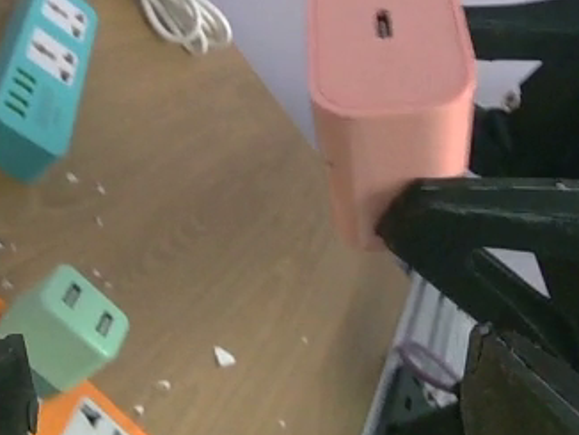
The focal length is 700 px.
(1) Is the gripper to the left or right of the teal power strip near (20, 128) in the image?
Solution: right
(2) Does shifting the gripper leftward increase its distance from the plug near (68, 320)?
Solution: No
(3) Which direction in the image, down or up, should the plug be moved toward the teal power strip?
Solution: up
